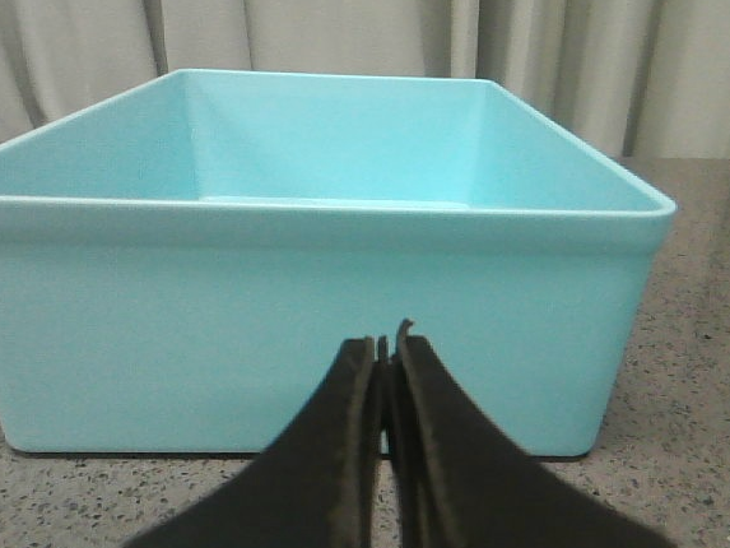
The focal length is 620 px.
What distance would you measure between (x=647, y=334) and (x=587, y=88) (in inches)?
17.15

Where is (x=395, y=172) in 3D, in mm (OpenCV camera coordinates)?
(25, -81, 497)

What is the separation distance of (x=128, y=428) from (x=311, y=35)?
0.499m

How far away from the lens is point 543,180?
0.317 meters

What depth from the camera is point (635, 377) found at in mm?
292

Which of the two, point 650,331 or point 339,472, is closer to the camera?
point 339,472

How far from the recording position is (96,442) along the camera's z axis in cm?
23.3

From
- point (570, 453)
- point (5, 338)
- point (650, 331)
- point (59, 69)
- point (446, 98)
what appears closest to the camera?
point (5, 338)

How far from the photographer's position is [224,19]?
0.601 m

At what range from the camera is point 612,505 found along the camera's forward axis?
0.222 metres

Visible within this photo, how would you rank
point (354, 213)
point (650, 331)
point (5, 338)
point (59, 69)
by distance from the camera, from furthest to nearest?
1. point (59, 69)
2. point (650, 331)
3. point (5, 338)
4. point (354, 213)

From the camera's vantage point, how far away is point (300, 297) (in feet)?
0.662

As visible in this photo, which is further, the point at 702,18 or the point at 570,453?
the point at 702,18

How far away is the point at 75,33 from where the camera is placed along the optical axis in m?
0.612

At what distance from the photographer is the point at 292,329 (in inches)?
8.20

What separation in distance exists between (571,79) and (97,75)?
1.660 feet

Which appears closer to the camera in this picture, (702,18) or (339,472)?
(339,472)

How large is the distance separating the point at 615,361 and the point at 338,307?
0.327 feet

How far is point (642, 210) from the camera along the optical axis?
207mm

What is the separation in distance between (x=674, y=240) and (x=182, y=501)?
0.388m

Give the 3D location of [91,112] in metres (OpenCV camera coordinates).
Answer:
(-0.137, -0.081, 0.315)

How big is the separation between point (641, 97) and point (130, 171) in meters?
0.583

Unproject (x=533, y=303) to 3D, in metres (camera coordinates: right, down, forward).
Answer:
(0.055, 0.010, 0.204)
